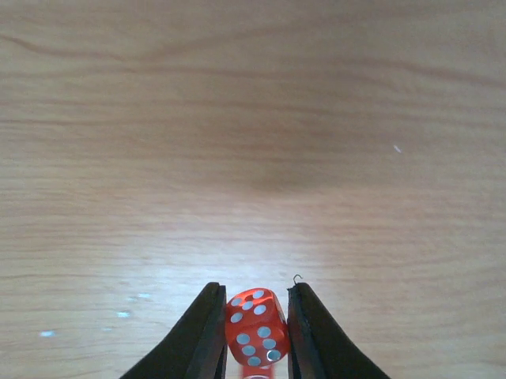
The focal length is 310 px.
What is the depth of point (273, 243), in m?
0.143
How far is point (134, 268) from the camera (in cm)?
14.6
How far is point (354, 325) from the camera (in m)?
0.153
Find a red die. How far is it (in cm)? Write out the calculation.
Pixel: (255, 325)
Opposite edges: (226, 337), (284, 319)
Apparent span = √((284 - 226)² + (337 - 319)²) = 61 px
True span ≈ 1.6 cm
Distance = focal length · true span / apparent span = 310 · 1.6 / 61 = 8.1 cm
